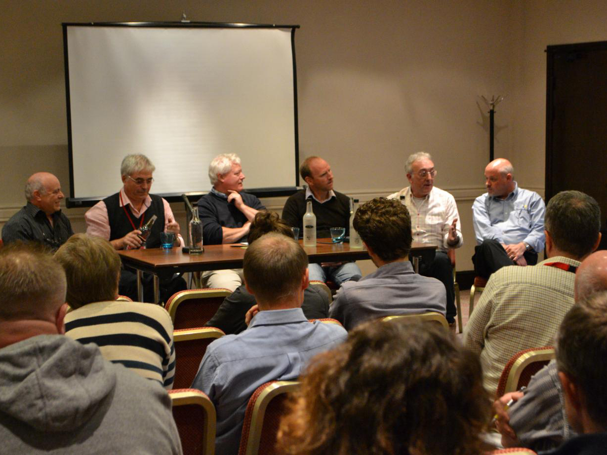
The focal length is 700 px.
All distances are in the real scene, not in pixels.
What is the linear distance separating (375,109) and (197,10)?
1825 mm

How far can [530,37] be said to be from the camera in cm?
673

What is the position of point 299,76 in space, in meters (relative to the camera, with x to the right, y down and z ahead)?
(-0.03, -1.32, 6.10)

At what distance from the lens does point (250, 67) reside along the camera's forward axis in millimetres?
5696

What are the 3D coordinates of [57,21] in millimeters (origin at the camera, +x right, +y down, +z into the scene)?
(-1901, -1590, 5360)

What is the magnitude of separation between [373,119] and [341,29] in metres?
0.86

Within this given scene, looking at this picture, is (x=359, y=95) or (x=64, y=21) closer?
(x=64, y=21)

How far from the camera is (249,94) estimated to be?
573 centimetres

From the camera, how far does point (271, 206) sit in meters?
6.07

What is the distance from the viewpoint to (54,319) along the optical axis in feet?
4.63

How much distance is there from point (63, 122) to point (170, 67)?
37.1 inches

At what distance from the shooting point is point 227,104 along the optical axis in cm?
570

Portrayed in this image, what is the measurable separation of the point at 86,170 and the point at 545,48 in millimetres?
4279

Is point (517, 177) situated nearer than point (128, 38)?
No

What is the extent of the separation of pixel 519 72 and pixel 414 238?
2743 mm

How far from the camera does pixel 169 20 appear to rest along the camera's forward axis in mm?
5660

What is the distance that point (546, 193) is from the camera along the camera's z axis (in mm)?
6544

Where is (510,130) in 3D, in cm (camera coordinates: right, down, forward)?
(204, -96, 691)

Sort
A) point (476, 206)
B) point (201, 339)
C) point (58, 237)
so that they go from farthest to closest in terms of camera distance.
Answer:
point (476, 206)
point (58, 237)
point (201, 339)

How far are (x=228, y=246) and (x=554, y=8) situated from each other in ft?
13.3

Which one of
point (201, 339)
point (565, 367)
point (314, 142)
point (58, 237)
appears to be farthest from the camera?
point (314, 142)

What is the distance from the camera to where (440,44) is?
6.59 meters

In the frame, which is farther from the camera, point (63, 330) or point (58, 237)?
point (58, 237)
